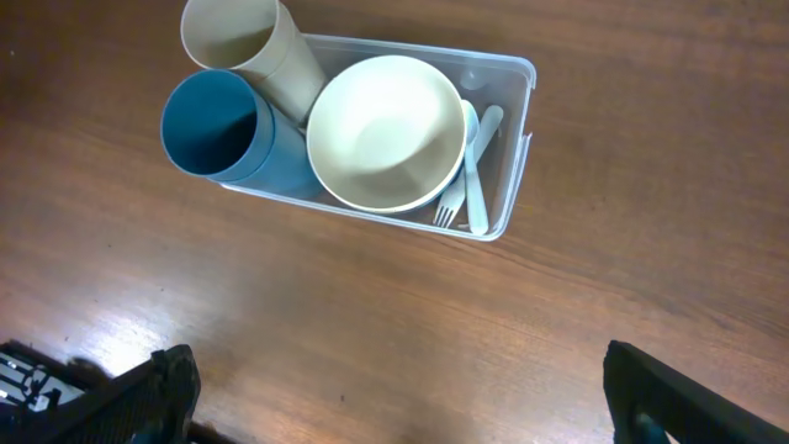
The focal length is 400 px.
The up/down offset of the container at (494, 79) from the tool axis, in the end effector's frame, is 3.0 centimetres up.
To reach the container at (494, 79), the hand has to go right.
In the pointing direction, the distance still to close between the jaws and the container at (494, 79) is 38.9 centimetres.
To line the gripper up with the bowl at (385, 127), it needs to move 1.0 centimetres to the left.
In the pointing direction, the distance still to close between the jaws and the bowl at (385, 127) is 42.2 centimetres.
